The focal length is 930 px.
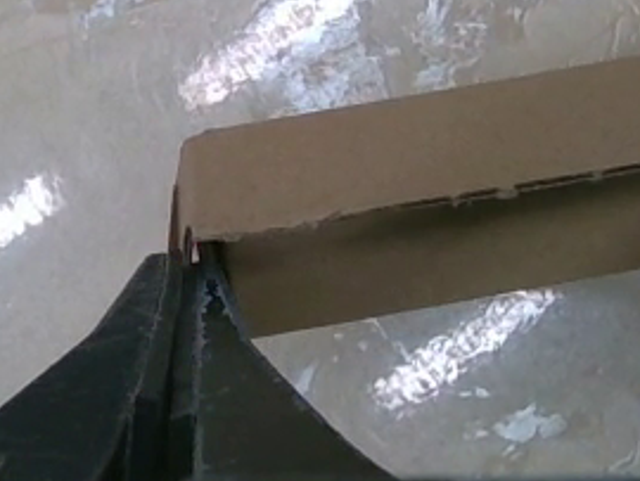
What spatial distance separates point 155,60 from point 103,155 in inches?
1.33

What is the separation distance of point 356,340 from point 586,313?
7.0 cm

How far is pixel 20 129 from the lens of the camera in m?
0.281

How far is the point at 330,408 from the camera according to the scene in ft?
0.957

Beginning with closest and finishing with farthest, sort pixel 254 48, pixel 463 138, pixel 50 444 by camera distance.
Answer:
1. pixel 50 444
2. pixel 463 138
3. pixel 254 48

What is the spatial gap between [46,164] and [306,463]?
22.6 centimetres

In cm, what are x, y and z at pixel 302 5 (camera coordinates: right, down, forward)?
(-0.6, -7.3, 28.3)

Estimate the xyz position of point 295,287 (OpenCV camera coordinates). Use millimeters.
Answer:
(-5, 8, 161)

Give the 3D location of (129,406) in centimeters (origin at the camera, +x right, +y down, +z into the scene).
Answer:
(-1.8, 1.5, 8.8)

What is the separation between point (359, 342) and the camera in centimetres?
29.1

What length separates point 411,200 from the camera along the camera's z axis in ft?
0.448

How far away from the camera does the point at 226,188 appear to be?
0.468 feet

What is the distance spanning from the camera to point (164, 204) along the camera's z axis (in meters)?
0.285

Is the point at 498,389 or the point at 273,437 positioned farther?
the point at 498,389

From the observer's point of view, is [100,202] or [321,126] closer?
[321,126]

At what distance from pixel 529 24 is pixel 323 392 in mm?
130

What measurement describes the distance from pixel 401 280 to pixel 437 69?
138 millimetres

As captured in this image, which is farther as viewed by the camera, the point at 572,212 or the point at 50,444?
the point at 572,212

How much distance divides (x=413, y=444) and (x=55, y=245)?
0.411 ft

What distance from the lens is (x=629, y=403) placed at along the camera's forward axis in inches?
11.67

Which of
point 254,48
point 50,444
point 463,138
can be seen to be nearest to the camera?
point 50,444

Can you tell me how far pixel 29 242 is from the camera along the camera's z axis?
0.283 m

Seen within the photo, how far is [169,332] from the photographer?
0.361 ft
